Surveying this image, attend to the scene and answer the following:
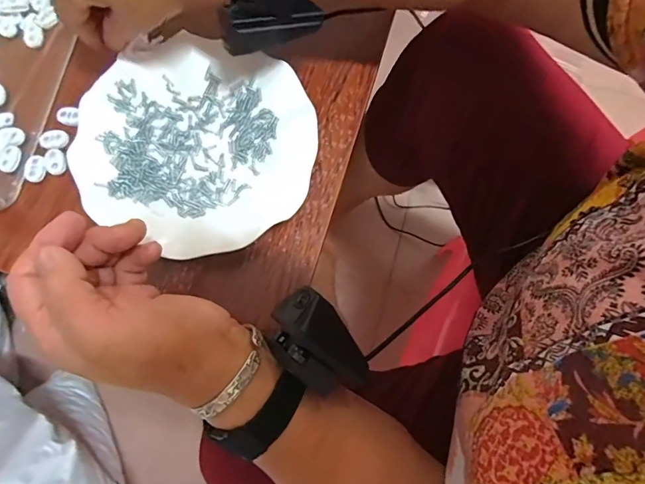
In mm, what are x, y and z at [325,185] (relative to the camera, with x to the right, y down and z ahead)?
(2, -46, 335)

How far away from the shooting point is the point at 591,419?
18.7 cm

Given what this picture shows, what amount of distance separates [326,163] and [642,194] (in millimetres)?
209

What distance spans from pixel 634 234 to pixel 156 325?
0.238 metres

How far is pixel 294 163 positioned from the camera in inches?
12.53

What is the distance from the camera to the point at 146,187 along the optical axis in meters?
0.321

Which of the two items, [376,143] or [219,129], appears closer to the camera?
[219,129]

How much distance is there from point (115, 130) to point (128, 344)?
0.696 feet

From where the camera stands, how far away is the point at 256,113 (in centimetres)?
33.9

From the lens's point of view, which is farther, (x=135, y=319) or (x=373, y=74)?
(x=373, y=74)

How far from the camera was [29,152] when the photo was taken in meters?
0.332

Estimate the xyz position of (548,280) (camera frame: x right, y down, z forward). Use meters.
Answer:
(0.133, 0.023, 0.244)

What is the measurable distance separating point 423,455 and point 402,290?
571 mm

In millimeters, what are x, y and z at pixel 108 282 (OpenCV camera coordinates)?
(-128, 24, 247)

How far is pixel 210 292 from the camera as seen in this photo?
1.007 ft

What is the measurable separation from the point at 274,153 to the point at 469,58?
221 millimetres

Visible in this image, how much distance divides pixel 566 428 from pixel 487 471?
0.052 m

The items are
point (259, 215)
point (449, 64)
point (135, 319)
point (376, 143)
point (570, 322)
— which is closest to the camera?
point (135, 319)

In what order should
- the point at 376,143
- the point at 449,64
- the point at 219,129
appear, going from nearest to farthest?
the point at 219,129, the point at 449,64, the point at 376,143

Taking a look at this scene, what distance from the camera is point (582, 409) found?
7.53 inches

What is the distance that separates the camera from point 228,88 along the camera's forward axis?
0.344 metres

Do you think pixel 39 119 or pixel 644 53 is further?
pixel 39 119

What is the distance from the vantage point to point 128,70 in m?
0.333
